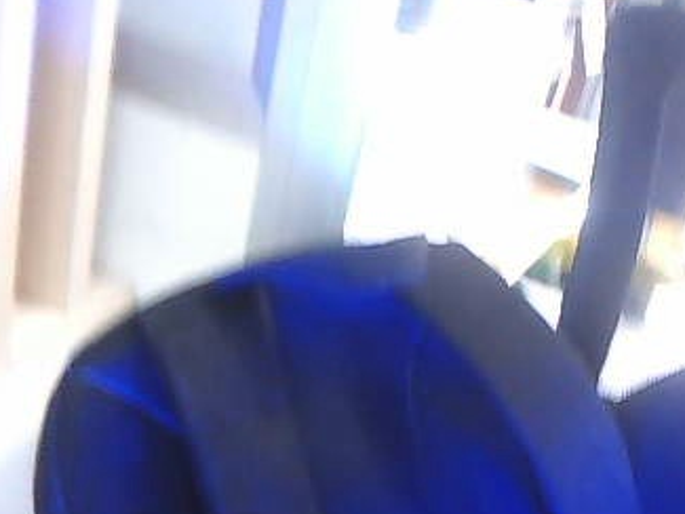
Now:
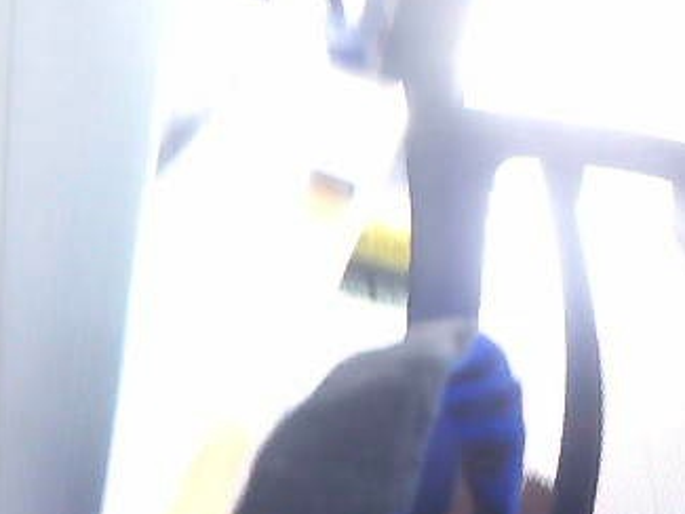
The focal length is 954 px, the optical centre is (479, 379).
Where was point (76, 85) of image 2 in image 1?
out of view
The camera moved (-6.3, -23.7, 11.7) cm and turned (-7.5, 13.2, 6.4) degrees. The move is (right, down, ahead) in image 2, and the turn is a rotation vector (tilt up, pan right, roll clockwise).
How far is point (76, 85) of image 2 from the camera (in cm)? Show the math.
Same point in image 1: out of view, so can't triangulate
Depth by eye ≈ 25.0 cm
